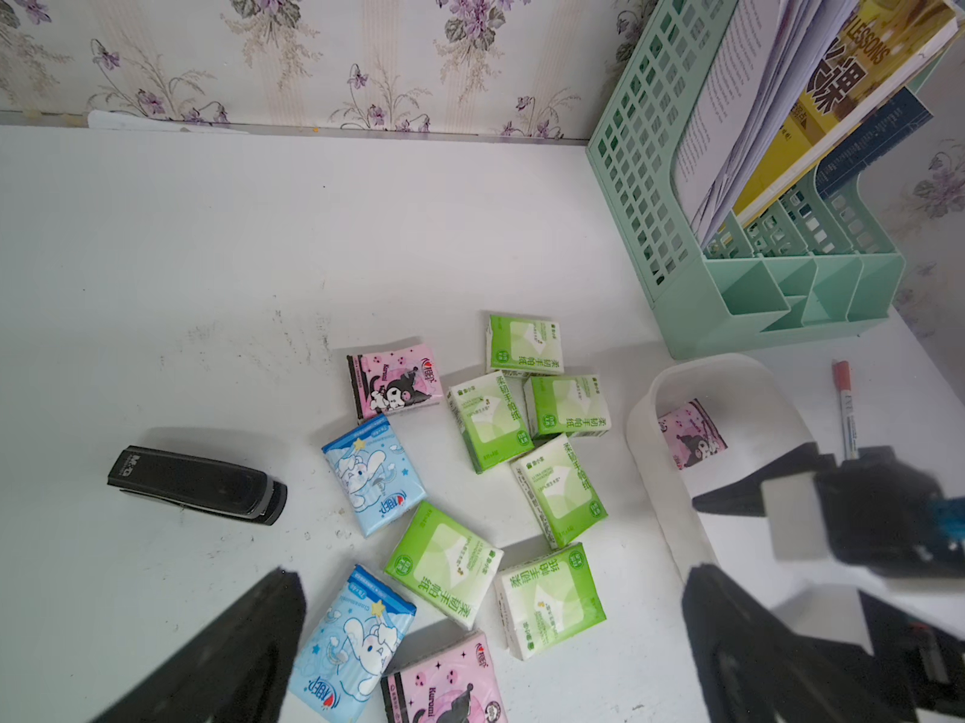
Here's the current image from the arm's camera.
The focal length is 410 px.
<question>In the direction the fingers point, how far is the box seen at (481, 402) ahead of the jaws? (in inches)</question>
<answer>9.5 inches</answer>
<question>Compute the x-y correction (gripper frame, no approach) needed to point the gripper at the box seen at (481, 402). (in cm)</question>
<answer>left 1.3 centimeters, then down 10.9 centimeters</answer>
